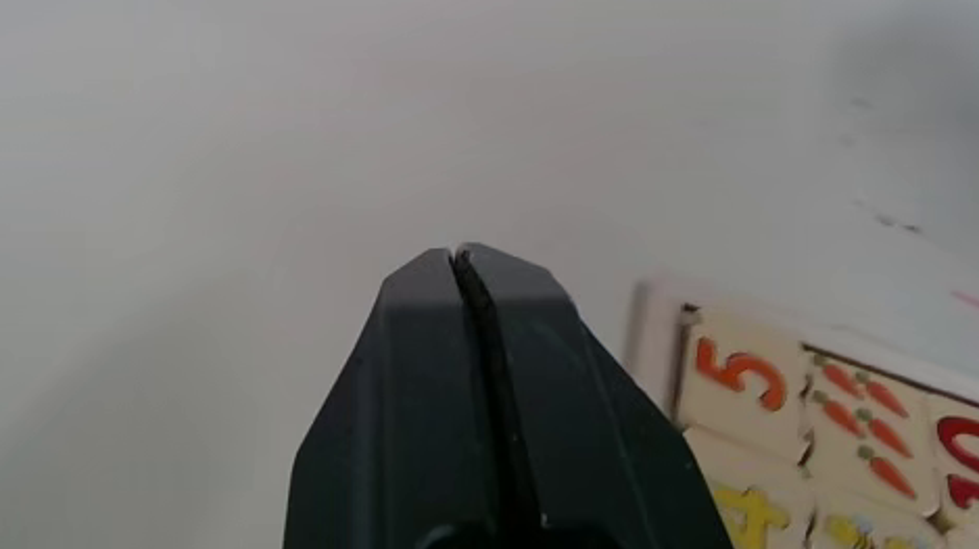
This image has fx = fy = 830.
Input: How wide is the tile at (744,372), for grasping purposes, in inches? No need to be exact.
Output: 1 inch
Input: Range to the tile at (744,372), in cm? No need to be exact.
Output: 19 centimetres
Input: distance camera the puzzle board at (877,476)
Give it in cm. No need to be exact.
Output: 17 centimetres
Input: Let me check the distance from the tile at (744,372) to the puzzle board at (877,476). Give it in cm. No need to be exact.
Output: 3 centimetres
